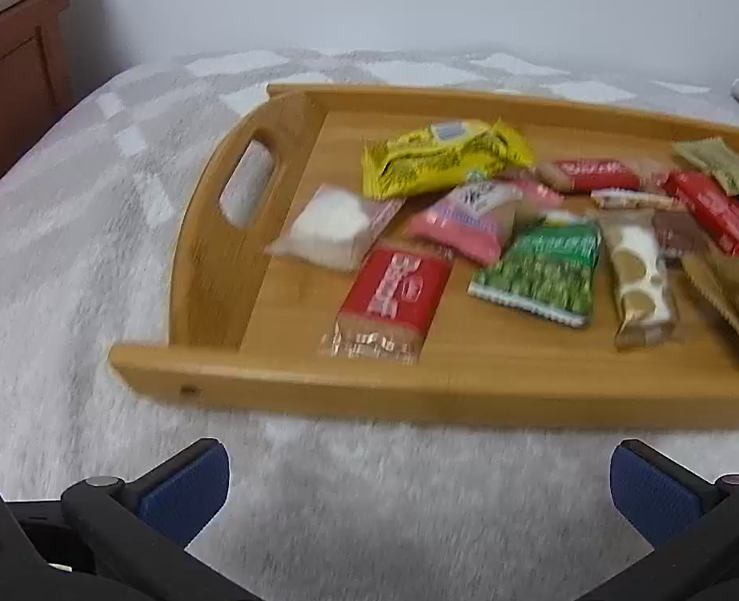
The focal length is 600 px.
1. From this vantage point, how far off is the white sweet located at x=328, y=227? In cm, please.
26.2 centimetres
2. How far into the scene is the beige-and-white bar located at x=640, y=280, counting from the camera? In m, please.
0.231 metres
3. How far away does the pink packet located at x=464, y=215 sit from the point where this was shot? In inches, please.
10.3 inches
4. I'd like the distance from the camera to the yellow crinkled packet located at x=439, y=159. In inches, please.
11.1 inches
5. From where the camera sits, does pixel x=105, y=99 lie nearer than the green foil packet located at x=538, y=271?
Nope
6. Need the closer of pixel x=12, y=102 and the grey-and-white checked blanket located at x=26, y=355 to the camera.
The grey-and-white checked blanket located at x=26, y=355
